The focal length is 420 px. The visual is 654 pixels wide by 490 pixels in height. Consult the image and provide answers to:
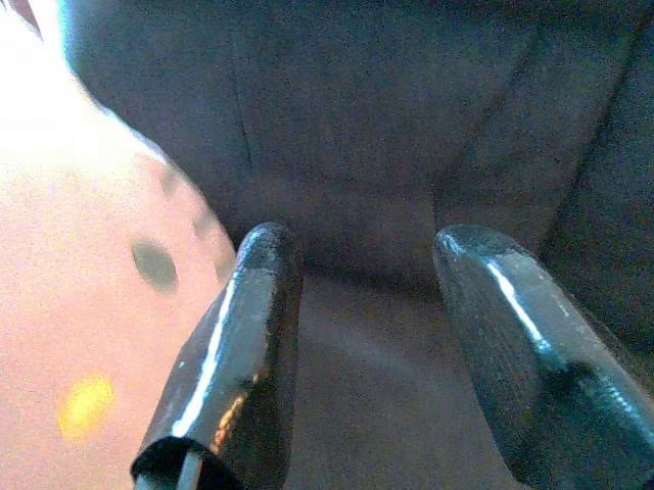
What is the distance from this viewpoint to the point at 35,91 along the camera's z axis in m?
0.30

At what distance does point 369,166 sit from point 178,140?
22.6 centimetres

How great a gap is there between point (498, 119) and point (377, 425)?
1.060 ft

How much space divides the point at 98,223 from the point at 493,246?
276 mm

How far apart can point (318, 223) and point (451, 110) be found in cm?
19.2

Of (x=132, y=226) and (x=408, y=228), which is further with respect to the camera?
(x=408, y=228)

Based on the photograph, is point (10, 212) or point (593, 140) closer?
point (10, 212)

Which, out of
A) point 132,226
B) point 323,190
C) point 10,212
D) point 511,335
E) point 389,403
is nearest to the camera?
point 511,335

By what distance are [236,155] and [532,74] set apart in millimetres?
326

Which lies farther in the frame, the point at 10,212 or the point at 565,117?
the point at 565,117

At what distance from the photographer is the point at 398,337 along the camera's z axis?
0.45m

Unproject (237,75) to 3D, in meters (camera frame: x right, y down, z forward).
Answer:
(-0.096, -0.177, 0.448)

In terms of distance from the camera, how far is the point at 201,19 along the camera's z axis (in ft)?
1.45

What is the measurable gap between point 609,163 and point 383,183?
9.17 inches

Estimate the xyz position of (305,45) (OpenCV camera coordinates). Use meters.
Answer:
(-0.021, -0.200, 0.427)

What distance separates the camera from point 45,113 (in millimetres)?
295

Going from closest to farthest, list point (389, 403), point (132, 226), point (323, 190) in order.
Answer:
point (132, 226) → point (389, 403) → point (323, 190)

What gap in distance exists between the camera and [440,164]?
447 mm

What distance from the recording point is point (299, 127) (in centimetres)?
45.3

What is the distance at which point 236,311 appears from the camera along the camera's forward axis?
0.06 m

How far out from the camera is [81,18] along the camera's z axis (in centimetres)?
47.5

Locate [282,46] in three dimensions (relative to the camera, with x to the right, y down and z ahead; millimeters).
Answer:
(-45, -201, 432)

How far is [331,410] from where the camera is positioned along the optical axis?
374 mm
